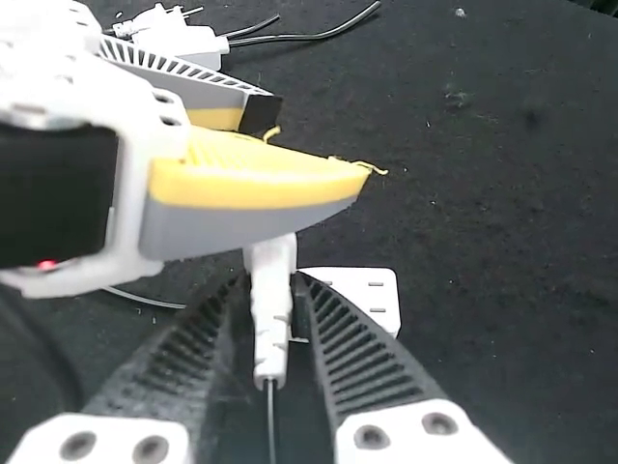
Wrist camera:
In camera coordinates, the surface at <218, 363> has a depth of 93 millimeters.
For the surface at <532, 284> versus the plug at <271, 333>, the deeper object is the surface at <532, 284>.
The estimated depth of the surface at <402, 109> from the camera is 279 millimeters.
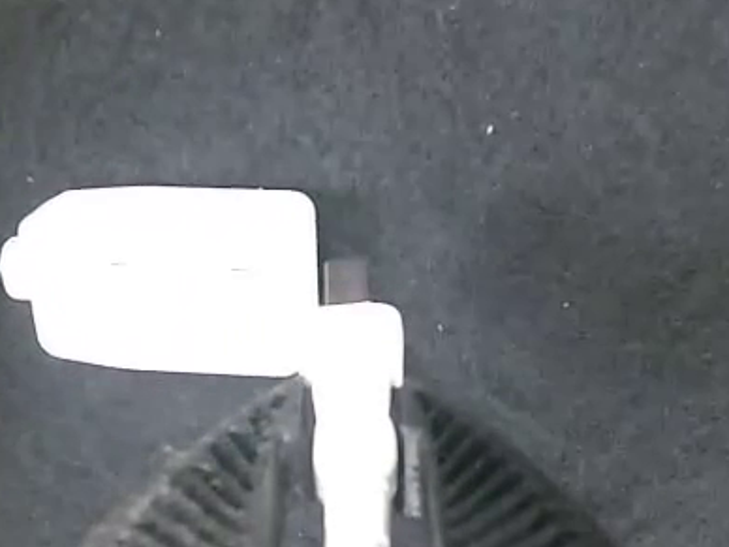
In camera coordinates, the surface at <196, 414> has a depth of 178 millimeters.
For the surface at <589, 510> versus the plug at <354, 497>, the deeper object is the surface at <589, 510>.
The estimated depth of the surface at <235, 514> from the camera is 101 millimeters.
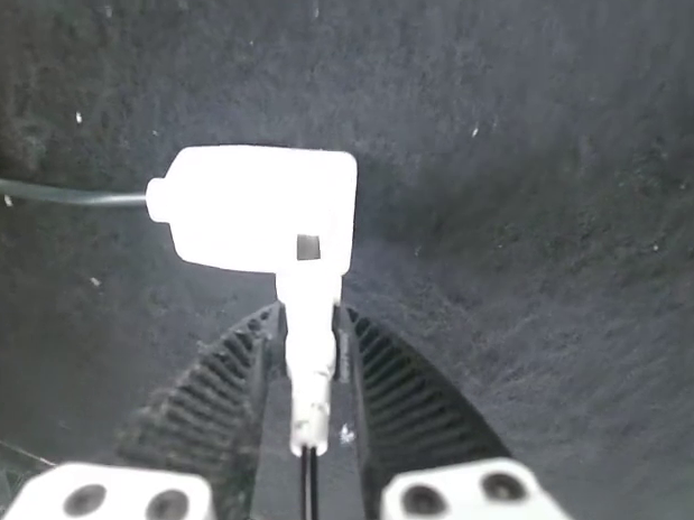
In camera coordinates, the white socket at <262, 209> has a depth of 129 millimeters.
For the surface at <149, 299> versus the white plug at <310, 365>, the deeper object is the surface at <149, 299>.
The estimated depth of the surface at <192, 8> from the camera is 117 millimeters.
